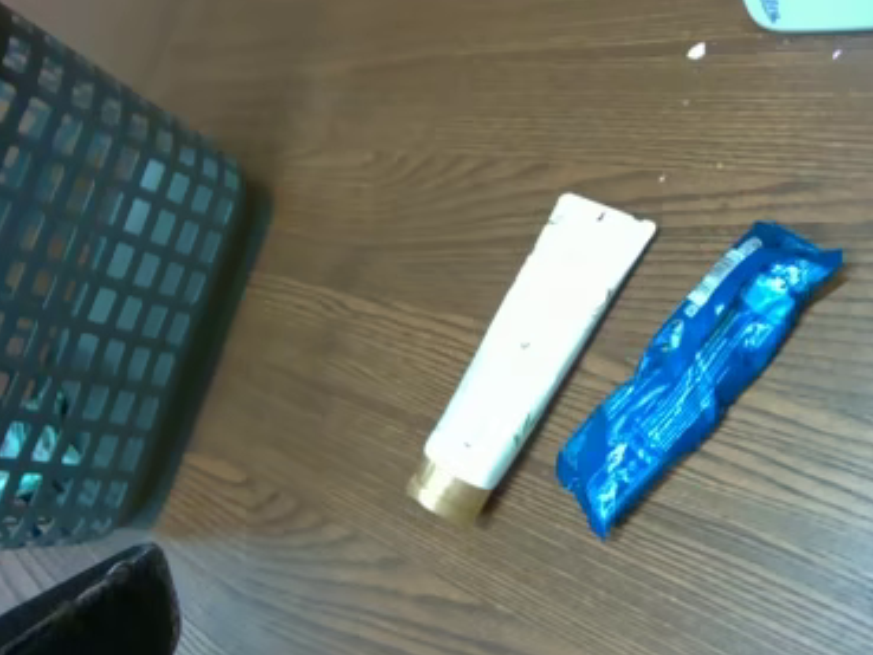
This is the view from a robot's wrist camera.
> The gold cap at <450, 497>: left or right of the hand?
left
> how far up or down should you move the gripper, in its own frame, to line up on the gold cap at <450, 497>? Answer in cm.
21.9 cm down
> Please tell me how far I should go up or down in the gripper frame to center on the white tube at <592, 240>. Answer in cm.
9.0 cm down
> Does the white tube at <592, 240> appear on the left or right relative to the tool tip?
right
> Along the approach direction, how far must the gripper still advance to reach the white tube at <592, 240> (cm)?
about 38.0 cm
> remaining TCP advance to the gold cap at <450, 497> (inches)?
about 11.5 in
